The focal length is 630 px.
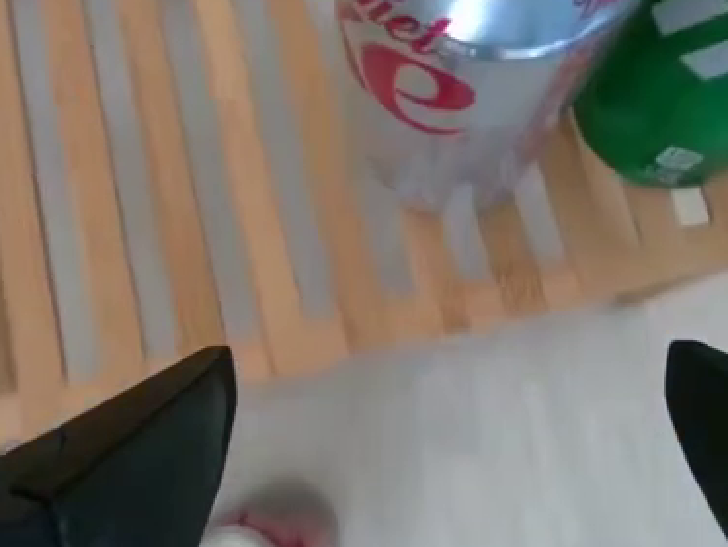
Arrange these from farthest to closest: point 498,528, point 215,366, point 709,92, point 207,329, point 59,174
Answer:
point 498,528 > point 59,174 > point 207,329 > point 709,92 > point 215,366

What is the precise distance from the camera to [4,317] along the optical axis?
0.221 m

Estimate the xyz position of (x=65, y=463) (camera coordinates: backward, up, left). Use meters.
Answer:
(-0.066, -0.020, 0.031)

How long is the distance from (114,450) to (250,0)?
0.700ft

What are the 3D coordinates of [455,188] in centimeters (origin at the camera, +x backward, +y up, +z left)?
(-19.1, 2.6, -2.8)

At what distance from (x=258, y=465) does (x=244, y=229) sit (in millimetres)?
192

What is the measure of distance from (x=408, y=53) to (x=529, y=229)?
0.363 feet

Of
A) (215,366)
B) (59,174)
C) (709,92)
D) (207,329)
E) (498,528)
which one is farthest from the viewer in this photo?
(498,528)

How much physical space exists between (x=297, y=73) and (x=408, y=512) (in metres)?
0.246

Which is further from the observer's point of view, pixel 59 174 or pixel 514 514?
pixel 514 514

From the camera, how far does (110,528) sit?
0.068 metres

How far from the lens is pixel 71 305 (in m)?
0.222

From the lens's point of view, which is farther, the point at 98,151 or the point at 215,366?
the point at 98,151

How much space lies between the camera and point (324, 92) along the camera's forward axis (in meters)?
0.228

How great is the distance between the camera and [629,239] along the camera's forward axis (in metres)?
0.215

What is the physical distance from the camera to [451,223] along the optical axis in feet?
0.708

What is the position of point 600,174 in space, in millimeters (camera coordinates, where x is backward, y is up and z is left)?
(-218, 34, -83)

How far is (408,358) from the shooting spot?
373 mm

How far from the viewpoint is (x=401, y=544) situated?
1.153ft

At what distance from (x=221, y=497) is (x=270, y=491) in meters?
0.028

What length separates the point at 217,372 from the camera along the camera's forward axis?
9.5 centimetres

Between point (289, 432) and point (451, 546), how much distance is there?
0.363 feet

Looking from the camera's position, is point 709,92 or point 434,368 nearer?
point 709,92
